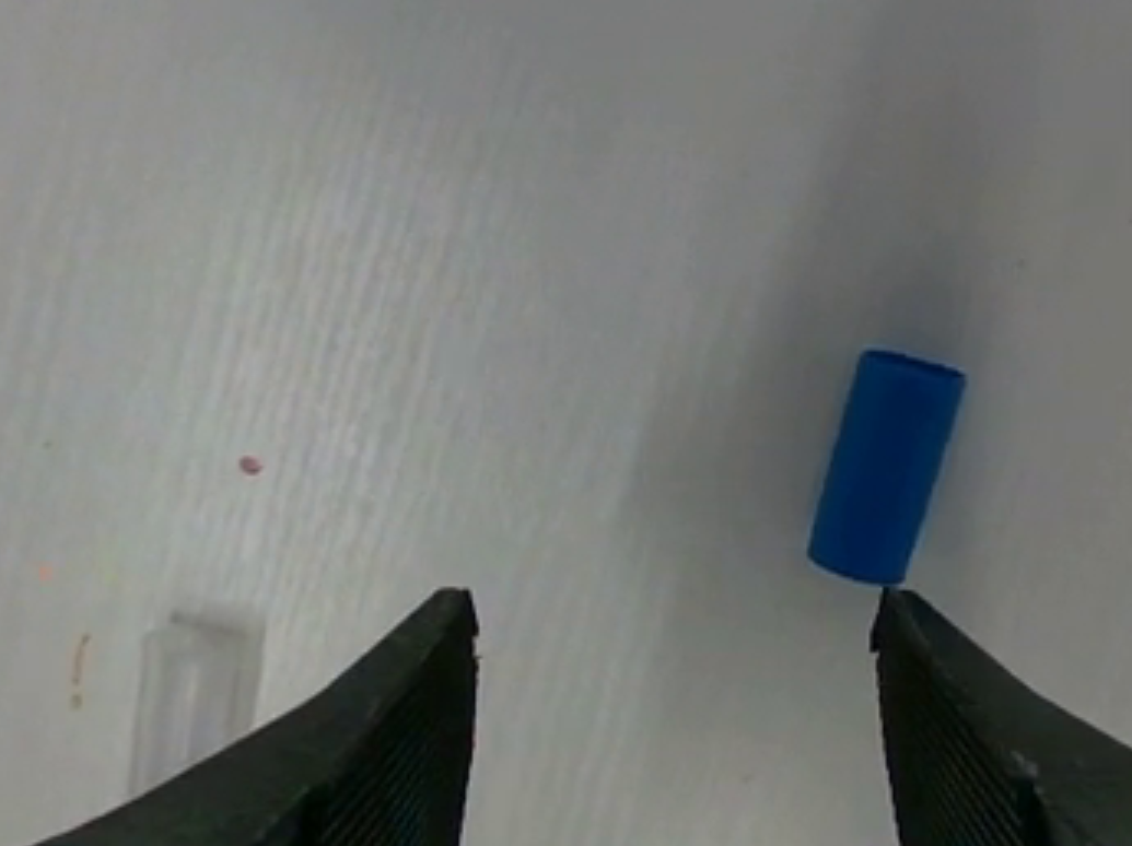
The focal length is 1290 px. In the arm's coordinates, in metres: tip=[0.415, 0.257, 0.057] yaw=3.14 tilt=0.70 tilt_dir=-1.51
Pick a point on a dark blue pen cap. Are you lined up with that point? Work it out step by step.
Dark blue pen cap: pixel (903, 395)
Spot straight below the gripper: (691, 535)
Offset right in the picture ≈ 0.030 m
Offset up in the picture ≈ 0.022 m
Picture right, in the arm's axes = (cos(yaw), sin(yaw)) = (cos(3.14), sin(3.14)) = (-1.000, 0.002)
Picture up, in the arm's axes = (-sin(yaw), cos(yaw)) = (-0.002, -1.000)
Move = offset right × picture right + offset up × picture up = 0.030 × (-1.000, 0.002) + 0.022 × (-0.002, -1.000) = (-0.030, -0.022) m
Goal = tip + move = (0.415, 0.257) + (-0.030, -0.022) = (0.385, 0.235) m
Length of the move = √((-0.030)² + (-0.022)²) = 0.037 m
Lined up (within 0.02 m)? 0.037 ≥ 0.02, so no
